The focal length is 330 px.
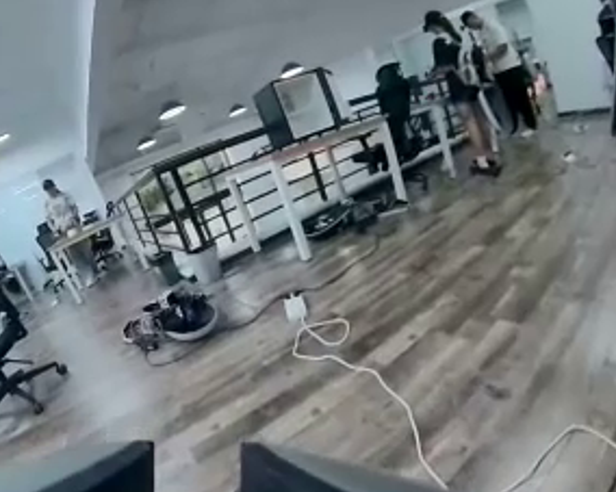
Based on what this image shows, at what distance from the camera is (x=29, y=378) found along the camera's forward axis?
140.3 centimetres

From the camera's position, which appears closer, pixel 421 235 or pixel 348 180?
pixel 421 235

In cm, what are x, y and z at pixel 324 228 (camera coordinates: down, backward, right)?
(-13.7, -268.0, 13.1)

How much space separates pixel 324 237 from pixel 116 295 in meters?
2.20

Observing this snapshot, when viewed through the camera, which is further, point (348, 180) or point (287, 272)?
point (348, 180)

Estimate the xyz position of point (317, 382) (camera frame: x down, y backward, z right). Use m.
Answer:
(0.486, -1.144, 0.052)

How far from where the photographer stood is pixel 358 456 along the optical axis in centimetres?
81.1

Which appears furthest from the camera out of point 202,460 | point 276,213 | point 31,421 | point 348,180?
point 348,180

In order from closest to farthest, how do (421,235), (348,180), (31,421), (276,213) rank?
(31,421) < (421,235) < (276,213) < (348,180)

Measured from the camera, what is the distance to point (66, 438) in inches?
40.03

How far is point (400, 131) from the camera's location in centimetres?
306.2

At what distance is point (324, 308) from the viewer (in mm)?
1649

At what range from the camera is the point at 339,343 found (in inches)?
52.69

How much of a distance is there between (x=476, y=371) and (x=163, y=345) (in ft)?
5.01

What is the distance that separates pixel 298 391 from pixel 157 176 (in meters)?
2.19

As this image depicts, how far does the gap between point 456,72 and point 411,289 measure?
7.756 feet

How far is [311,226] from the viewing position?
283.8 cm

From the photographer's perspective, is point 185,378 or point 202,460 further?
point 185,378

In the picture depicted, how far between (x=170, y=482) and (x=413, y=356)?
92.2 cm

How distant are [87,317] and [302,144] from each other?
2.48 metres

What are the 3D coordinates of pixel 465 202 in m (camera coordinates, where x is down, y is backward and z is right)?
(-0.336, -2.560, 1.201)

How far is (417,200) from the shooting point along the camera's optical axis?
9.689 ft

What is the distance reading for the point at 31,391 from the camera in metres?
1.45
